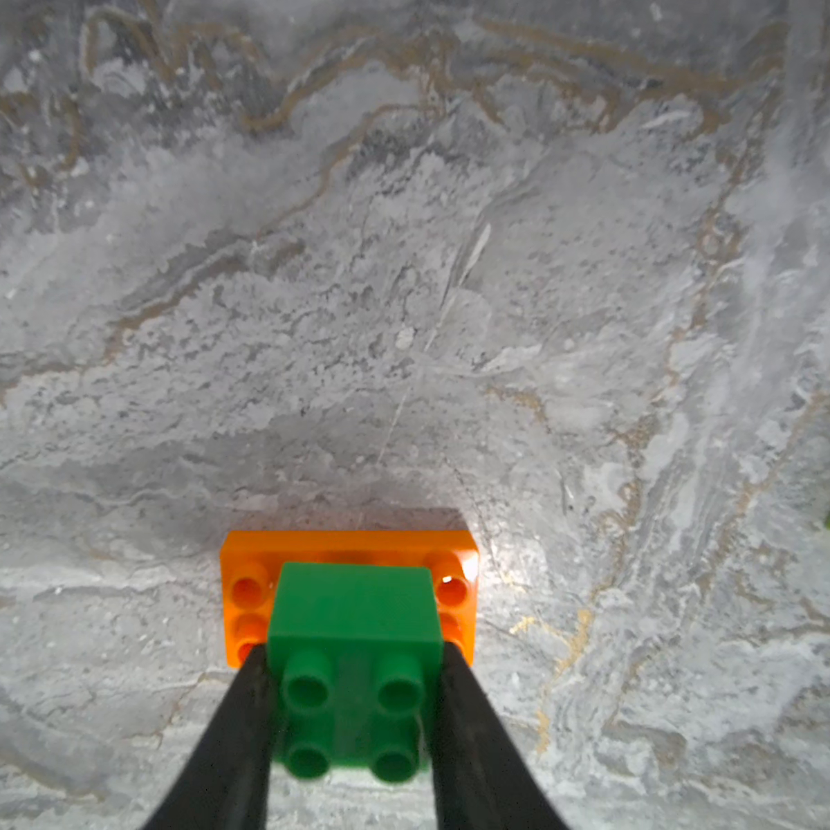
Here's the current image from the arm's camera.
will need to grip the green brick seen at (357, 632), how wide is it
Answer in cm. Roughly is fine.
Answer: About 3 cm, judging by the image.
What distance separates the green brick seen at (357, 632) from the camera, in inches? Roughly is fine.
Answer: I'd estimate 3 in.
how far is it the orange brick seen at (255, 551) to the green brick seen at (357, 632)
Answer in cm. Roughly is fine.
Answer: Close to 4 cm.
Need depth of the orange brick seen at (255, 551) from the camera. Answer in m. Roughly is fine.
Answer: I'd estimate 0.11 m.
